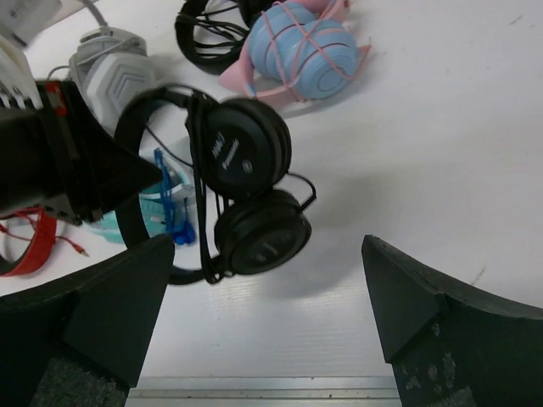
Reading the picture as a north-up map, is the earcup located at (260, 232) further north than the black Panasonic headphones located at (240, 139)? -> No
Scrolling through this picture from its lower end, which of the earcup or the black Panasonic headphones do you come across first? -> The earcup
